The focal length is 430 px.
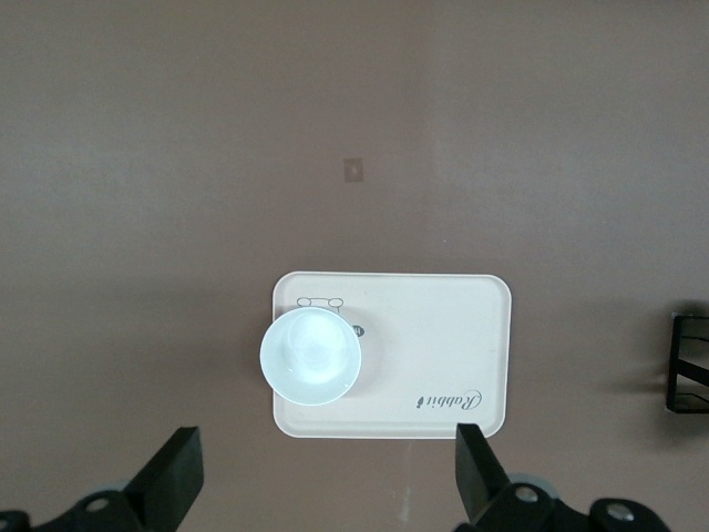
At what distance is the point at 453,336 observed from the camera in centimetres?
56.3

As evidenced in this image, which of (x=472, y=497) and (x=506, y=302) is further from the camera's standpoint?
(x=506, y=302)

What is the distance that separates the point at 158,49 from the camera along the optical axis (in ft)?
1.73

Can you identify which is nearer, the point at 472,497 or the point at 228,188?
the point at 472,497

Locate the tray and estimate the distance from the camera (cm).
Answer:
[443,345], 56.4 cm

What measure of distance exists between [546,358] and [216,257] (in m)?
0.45

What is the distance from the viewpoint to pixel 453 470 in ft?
1.91

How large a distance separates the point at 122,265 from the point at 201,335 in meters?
0.14

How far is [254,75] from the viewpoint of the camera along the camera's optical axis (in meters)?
0.53

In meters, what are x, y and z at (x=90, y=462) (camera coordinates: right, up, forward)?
(-0.362, -0.259, 0.575)

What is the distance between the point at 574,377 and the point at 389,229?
0.32 m

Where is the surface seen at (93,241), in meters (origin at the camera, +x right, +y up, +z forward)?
(-0.340, 0.038, 0.548)

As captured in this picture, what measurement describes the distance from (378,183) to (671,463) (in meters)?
0.55

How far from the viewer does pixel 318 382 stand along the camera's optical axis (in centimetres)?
54.7

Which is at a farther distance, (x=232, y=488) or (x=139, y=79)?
(x=232, y=488)

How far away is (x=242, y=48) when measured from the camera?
527 mm

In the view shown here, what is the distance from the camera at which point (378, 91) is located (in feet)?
1.75

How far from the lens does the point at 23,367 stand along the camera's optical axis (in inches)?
22.13
